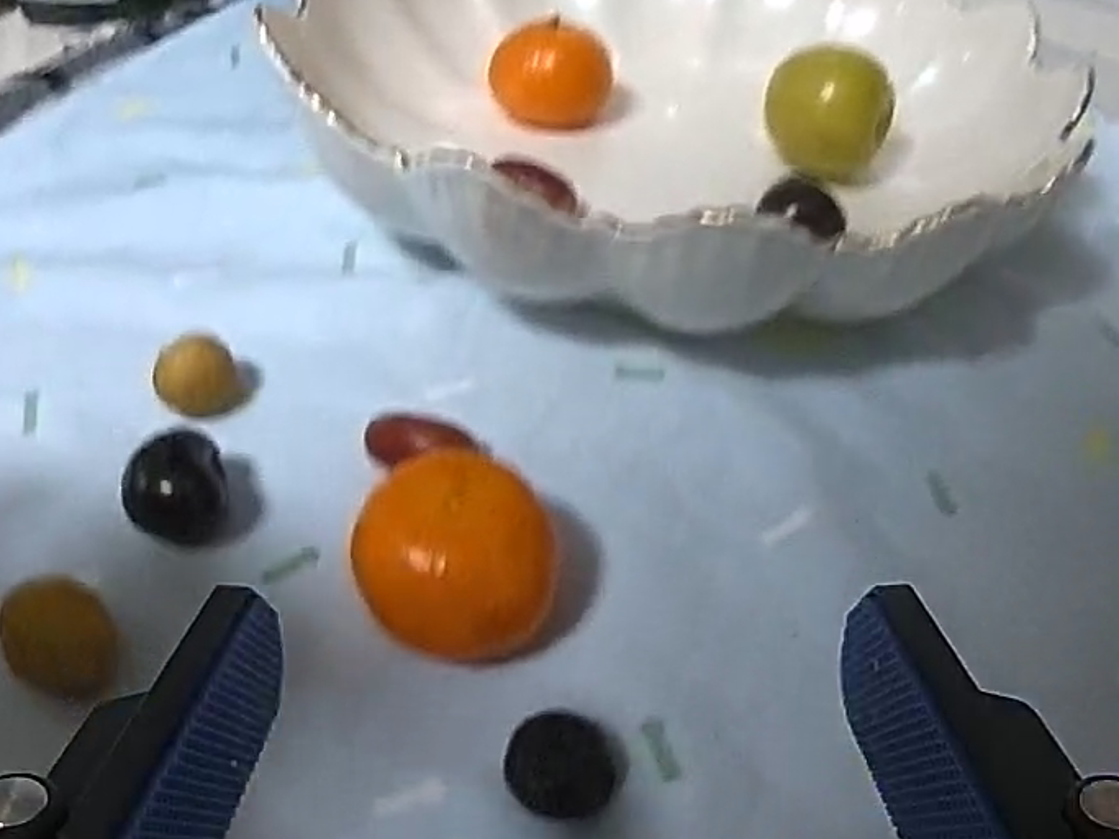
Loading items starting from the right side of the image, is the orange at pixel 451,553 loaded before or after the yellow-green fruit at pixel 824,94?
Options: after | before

after

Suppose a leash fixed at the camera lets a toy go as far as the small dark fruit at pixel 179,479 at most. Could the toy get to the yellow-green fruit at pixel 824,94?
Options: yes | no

no

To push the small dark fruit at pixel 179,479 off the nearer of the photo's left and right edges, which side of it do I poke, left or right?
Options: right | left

right

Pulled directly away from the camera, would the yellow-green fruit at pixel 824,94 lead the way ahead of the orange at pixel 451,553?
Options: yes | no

yes

